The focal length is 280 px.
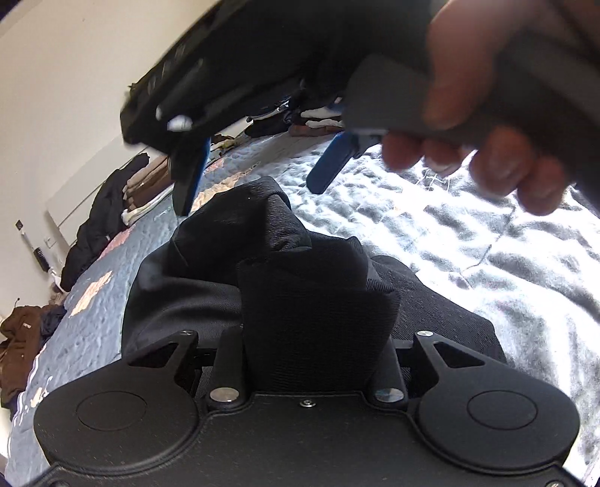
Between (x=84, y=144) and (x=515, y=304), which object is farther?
(x=84, y=144)

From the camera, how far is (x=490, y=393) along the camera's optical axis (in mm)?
53

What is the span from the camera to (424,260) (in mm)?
215

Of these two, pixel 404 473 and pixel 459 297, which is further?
pixel 459 297

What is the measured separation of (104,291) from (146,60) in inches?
62.48

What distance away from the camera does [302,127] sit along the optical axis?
2.723ft

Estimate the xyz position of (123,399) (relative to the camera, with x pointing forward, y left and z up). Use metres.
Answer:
(0.049, 0.044, -0.036)

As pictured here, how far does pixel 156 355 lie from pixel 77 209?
6.148 feet

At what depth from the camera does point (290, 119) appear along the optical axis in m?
1.024

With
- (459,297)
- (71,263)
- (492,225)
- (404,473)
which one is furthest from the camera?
(71,263)

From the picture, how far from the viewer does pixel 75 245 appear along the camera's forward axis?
1.113 m

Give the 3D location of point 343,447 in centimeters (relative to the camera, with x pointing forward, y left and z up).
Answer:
(4.5, -0.7, -4.0)

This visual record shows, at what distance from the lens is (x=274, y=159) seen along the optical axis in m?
0.734

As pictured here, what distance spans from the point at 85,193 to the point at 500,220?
1.922 metres

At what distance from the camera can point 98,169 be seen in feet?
4.356

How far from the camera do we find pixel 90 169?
1301 millimetres

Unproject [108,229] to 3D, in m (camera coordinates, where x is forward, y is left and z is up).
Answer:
(1.111, 0.958, 0.088)

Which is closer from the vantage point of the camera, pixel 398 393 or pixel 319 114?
pixel 398 393

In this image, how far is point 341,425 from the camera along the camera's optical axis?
0.052m

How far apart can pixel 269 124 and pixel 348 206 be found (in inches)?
38.27

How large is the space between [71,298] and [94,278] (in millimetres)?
174

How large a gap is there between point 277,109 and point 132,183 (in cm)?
76.7

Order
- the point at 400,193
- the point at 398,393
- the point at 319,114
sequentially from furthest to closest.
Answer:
the point at 319,114 > the point at 400,193 > the point at 398,393
